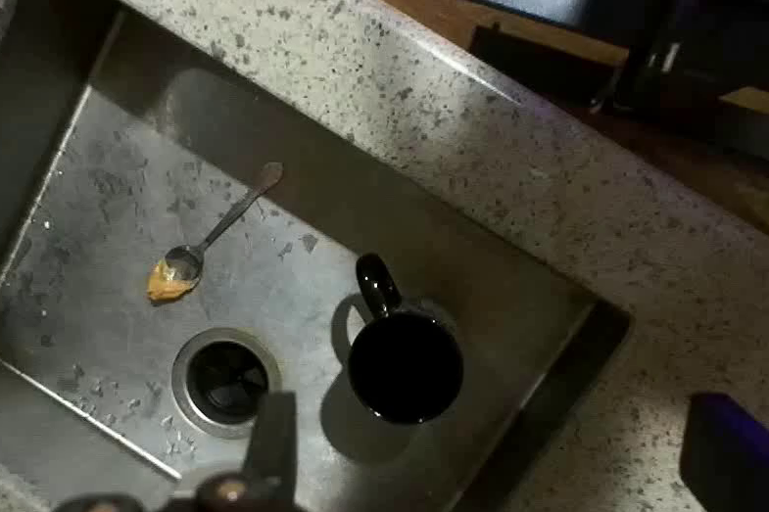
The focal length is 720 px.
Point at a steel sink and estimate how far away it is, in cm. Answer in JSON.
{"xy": [111, 218], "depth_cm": 71.9}
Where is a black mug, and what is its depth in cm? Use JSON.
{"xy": [407, 365], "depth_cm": 53.8}
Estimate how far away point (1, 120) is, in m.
0.616
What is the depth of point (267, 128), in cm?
67.7
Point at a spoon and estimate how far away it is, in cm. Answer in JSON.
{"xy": [209, 238], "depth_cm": 70.3}
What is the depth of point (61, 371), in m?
0.756
